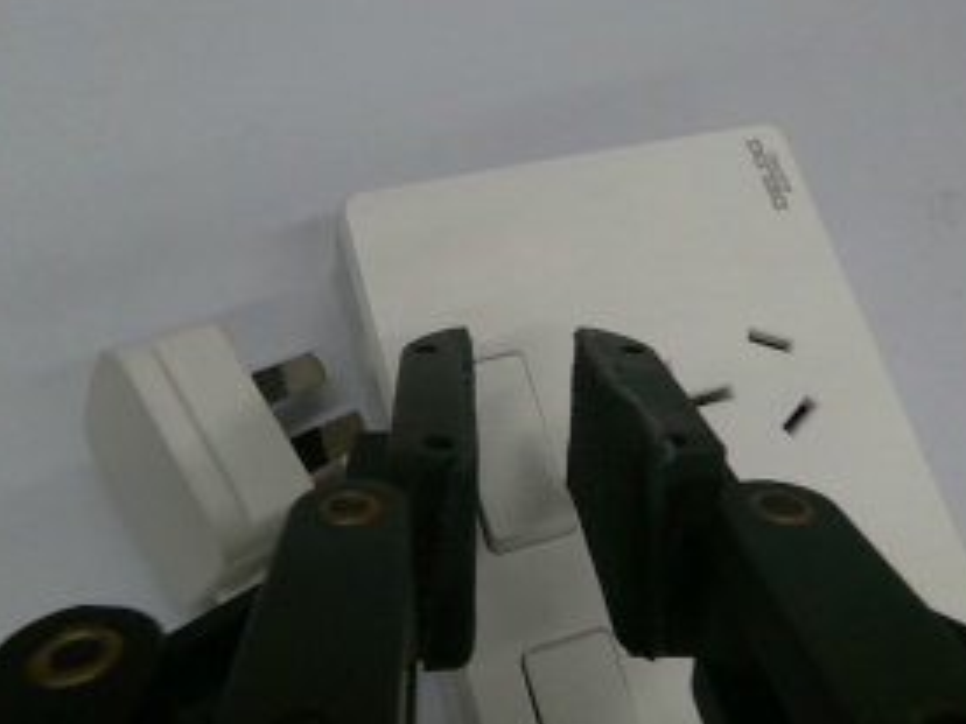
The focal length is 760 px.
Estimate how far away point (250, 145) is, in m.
0.15
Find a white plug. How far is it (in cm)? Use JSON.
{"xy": [176, 449], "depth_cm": 9.7}
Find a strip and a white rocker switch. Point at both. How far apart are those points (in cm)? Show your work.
Strip: pixel (659, 267), depth: about 13.0 cm
White rocker switch: pixel (512, 470), depth: about 11.5 cm
Gap across the image: about 4.2 cm
Depth gap = 13.0 - 11.5 = 1.5 cm
Straight-line distance = sqrt(gap across the image^2 + depth gap^2) = sqrt(4.2^2 + 1.5^2) = 4.5 cm
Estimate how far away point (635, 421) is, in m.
0.08
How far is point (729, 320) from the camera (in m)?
0.13
